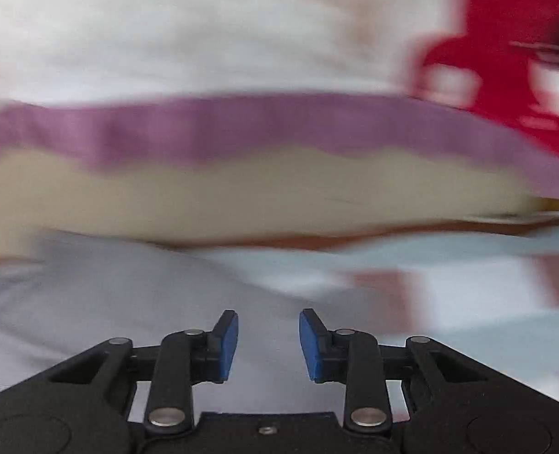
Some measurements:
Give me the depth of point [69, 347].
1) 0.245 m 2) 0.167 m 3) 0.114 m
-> 1
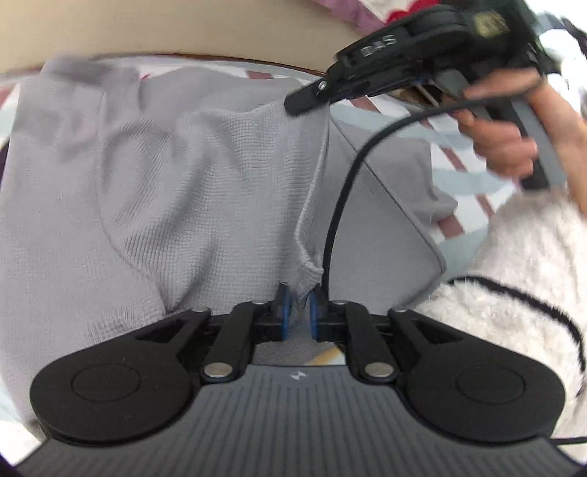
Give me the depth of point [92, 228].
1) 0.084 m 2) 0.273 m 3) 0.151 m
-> 3
